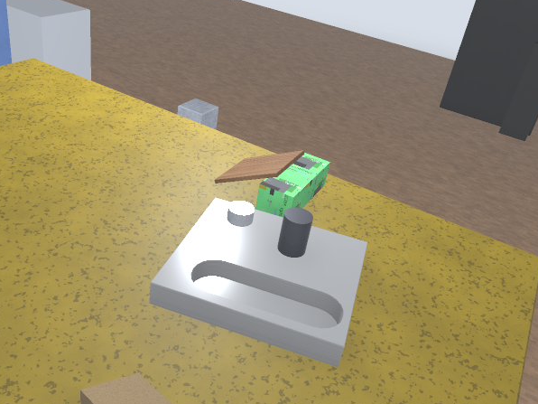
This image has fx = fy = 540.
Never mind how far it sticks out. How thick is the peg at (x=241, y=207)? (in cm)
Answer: approx. 3.0 cm
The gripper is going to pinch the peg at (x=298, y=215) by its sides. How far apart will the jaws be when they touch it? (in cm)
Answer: approx. 3.1 cm
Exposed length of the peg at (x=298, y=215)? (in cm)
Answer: approx. 4.4 cm
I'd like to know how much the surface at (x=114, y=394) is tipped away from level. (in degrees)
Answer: approx. 25°
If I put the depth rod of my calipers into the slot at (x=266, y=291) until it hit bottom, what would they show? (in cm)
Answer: approx. 2.2 cm
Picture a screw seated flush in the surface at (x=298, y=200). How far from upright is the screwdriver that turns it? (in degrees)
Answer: approx. 89°
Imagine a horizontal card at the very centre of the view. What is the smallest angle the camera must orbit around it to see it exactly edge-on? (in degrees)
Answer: approx. 32°
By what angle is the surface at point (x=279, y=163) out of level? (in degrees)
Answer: approx. 27°
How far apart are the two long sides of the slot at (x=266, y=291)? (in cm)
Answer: approx. 5.1 cm
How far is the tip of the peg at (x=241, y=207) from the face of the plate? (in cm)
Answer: approx. 1.5 cm
